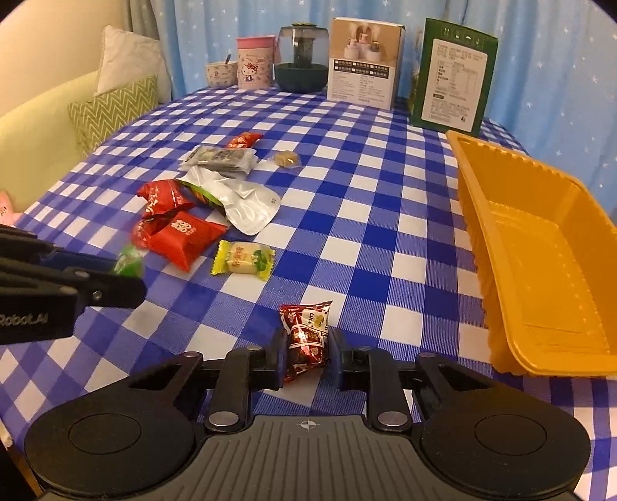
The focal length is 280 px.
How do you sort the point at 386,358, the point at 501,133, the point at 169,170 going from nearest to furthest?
the point at 386,358, the point at 169,170, the point at 501,133

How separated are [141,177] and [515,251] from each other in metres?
0.433

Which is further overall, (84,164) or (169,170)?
(84,164)

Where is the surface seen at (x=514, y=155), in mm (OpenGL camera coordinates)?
(238, 128, -251)

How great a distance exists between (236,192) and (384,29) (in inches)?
17.42

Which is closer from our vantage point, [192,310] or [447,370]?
[447,370]

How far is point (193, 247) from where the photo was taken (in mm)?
208

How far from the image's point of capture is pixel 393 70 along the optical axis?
43.5cm

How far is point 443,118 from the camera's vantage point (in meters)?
0.407

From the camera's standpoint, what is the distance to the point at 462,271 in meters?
0.216

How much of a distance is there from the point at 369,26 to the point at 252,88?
0.315 meters

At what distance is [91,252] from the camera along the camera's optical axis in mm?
219

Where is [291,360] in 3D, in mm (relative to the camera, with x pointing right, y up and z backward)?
(-8, -47, -139)

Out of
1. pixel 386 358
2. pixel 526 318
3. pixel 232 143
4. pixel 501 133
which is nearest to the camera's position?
pixel 386 358

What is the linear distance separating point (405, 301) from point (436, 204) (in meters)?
0.138

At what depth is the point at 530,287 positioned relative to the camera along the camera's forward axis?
0.661 feet

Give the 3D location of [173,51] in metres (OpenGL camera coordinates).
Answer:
(-0.631, 1.015, -0.963)

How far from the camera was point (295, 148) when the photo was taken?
349 mm

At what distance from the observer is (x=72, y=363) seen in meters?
0.146

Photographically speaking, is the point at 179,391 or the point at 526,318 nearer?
the point at 179,391

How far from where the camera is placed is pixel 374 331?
178 mm

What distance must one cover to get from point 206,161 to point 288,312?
22.4cm

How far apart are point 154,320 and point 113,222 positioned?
146 mm
